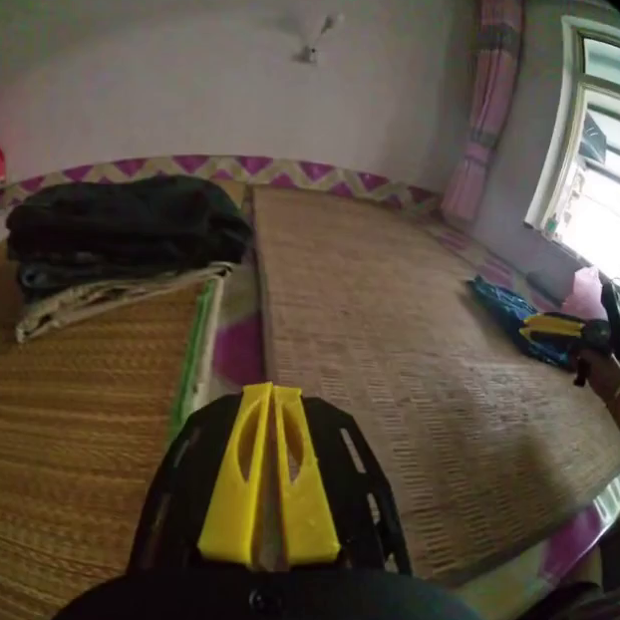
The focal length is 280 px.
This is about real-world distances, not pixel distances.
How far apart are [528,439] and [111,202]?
3.178 feet

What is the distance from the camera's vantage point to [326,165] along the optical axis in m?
2.171

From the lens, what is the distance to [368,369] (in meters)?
0.509

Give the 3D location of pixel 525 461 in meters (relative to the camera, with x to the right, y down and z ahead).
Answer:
(0.428, 0.251, 0.397)

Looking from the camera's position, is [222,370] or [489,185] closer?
[222,370]

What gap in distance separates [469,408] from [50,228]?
876 millimetres

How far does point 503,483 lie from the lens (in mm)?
347

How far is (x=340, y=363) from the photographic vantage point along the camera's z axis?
1.658ft

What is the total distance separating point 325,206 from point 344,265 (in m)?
0.907

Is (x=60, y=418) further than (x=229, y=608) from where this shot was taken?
Yes

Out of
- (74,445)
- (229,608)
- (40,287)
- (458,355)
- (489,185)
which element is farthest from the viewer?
(489,185)

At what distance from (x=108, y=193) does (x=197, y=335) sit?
0.372 metres

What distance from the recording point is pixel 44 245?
0.390 metres

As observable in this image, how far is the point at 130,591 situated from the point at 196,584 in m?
0.015

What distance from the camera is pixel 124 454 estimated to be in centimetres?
26.3

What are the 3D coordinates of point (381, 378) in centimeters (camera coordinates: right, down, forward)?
(13.2, 12.0, 49.8)

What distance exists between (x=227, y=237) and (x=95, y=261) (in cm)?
27.0

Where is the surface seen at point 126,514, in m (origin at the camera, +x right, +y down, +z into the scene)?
(-0.199, 0.209, 0.202)

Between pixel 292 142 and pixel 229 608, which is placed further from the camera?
pixel 292 142

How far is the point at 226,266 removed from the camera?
25.76 inches

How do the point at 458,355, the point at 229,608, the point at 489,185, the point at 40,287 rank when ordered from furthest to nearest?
1. the point at 489,185
2. the point at 458,355
3. the point at 40,287
4. the point at 229,608

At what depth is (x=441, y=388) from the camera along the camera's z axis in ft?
1.683

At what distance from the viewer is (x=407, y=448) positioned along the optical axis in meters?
0.376
